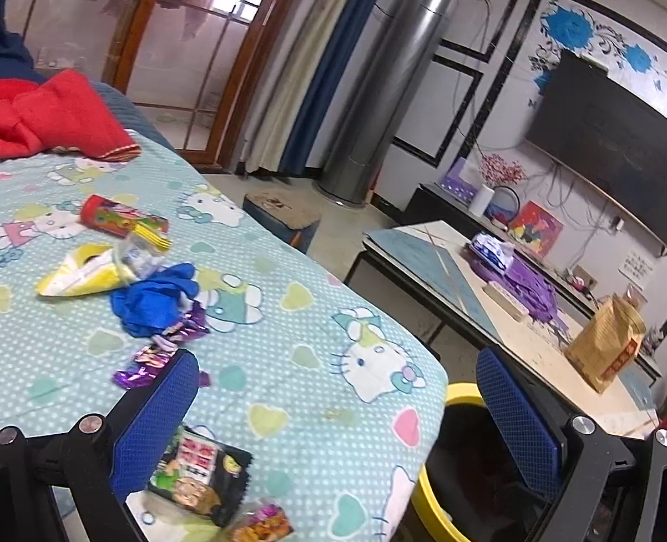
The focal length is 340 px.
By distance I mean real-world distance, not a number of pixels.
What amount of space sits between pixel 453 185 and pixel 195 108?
1.741m

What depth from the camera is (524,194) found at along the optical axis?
1.957 metres

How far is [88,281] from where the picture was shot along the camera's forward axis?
0.674ft

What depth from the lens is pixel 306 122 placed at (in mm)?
2034

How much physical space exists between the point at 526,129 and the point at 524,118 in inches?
3.31

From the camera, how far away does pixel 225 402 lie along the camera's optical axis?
20.7 cm

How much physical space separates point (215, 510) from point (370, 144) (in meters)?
2.360

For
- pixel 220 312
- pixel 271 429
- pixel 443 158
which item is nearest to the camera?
pixel 271 429

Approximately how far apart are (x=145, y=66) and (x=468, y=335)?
6.205 ft

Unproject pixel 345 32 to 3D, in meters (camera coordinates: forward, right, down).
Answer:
(1.714, 0.073, -1.446)

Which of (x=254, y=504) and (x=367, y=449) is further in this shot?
(x=367, y=449)

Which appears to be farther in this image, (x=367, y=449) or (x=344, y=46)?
(x=344, y=46)

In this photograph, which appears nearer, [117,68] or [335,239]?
[117,68]

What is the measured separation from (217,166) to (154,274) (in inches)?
80.50

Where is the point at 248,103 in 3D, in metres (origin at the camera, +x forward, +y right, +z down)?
(1.905, -0.529, -1.039)

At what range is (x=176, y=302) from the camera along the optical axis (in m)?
0.242

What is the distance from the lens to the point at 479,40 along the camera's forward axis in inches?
74.51

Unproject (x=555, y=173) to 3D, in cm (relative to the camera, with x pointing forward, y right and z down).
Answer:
(180.4, 143.1, -61.7)

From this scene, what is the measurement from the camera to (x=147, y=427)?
7.2cm

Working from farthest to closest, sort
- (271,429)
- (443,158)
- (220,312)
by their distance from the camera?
(443,158) > (220,312) > (271,429)

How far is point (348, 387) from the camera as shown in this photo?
0.864 feet

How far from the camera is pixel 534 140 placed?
1800 millimetres

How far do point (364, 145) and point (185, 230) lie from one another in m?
2.104
